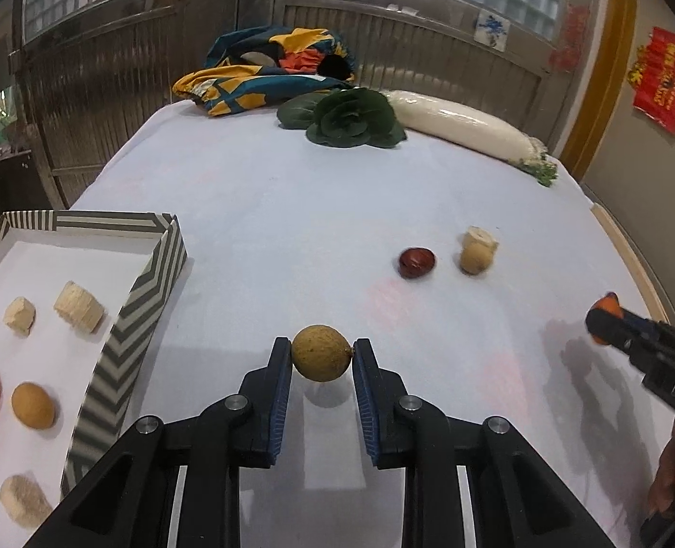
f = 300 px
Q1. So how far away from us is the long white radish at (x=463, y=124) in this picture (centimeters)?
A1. roughly 39.4 centimeters

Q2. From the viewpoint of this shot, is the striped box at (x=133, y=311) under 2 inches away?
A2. no

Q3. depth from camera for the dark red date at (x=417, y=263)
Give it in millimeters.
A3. roughly 193 millimeters

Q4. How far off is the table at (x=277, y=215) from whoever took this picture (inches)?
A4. roughly 9.0 inches

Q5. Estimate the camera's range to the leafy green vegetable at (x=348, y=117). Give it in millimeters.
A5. roughly 346 millimeters

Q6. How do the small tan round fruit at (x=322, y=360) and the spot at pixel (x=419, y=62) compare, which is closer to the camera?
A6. the small tan round fruit at (x=322, y=360)

